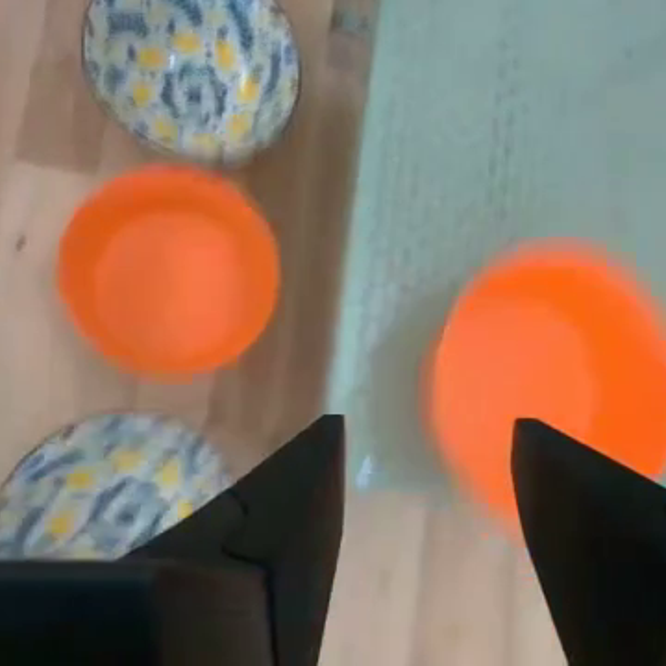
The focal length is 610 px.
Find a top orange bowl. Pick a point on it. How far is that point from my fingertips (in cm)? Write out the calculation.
Where the fingertips would meet: pixel (429, 443), depth ≈ 10.9 cm
Top orange bowl: pixel (171, 256), depth ≈ 37.4 cm
Ahead = object depth - fingertip depth = 37.4 - 10.9 = 26.5 cm
Right of the fingertips ≈ -13.4 cm
Down from the fingertips ≈ -7.0 cm
Total distance = √(ahead² + right² + down²) = √(26.5² + (-13.4)² + (-7.0)²) = 30.5 cm
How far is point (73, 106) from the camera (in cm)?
36.9
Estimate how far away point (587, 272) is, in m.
0.252
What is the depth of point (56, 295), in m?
0.353
